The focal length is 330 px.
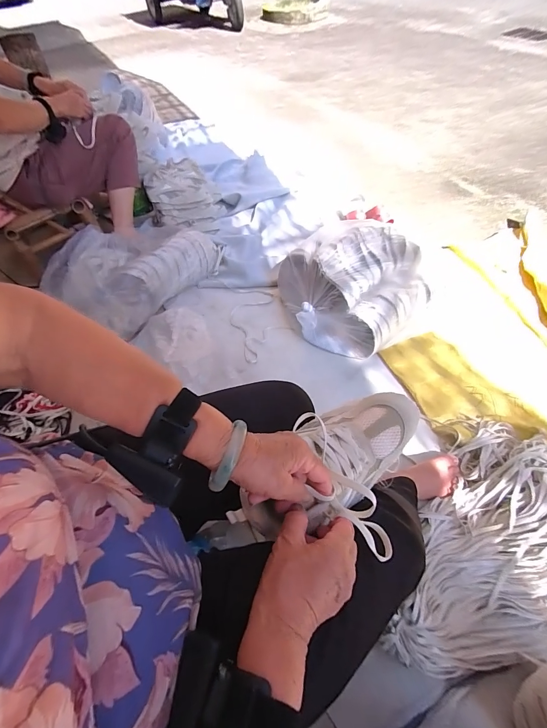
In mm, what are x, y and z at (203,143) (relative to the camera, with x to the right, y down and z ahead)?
(-392, -1240, 1867)

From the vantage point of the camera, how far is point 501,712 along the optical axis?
54.1cm

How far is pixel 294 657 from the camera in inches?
9.16

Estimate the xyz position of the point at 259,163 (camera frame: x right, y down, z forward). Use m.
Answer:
(-0.068, -1.006, 1.661)

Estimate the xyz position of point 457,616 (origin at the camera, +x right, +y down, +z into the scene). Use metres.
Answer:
(0.317, 0.436, 0.573)

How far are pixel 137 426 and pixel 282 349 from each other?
2.436 feet

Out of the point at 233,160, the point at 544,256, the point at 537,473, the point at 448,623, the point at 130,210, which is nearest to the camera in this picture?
the point at 448,623

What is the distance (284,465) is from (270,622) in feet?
0.38

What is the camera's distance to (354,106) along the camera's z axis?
2.22 metres

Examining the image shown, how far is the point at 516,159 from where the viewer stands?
70.03 inches

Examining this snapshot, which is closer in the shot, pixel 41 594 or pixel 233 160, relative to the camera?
pixel 41 594

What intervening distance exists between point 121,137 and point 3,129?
332 mm

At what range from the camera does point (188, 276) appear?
1.10 m

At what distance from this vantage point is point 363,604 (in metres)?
0.35

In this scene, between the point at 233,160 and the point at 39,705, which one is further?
the point at 233,160

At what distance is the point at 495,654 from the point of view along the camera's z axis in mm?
562

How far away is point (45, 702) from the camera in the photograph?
0.15m

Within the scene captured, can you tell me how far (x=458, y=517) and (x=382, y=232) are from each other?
2.546ft

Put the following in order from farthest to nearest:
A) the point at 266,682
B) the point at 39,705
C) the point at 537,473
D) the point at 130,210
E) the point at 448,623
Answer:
the point at 130,210, the point at 537,473, the point at 448,623, the point at 266,682, the point at 39,705

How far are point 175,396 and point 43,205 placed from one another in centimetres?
111.2

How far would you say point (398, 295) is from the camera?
93.1 centimetres

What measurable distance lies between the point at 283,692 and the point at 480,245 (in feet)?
4.98

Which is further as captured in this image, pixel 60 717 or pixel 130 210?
pixel 130 210
